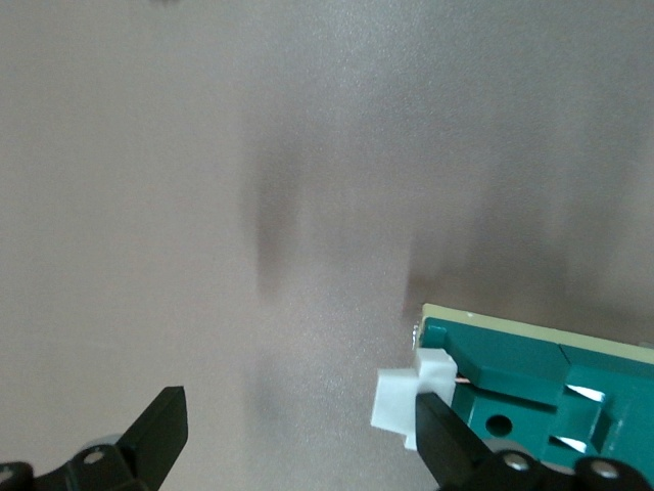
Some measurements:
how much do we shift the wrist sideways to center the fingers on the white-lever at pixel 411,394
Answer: 4.0 cm right
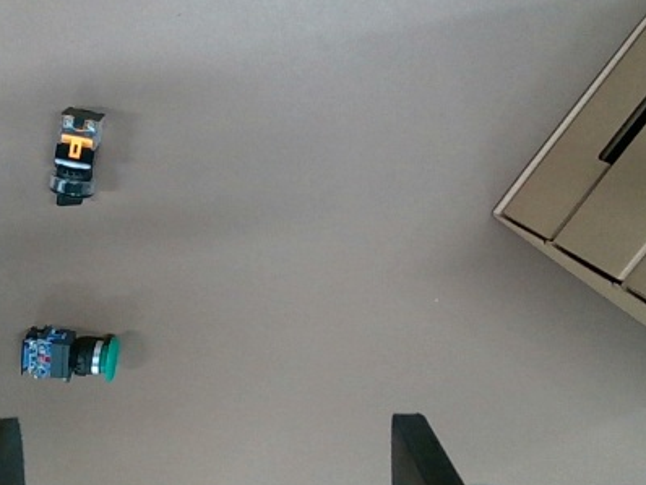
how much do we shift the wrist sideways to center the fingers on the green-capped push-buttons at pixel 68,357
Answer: 13.9 cm left
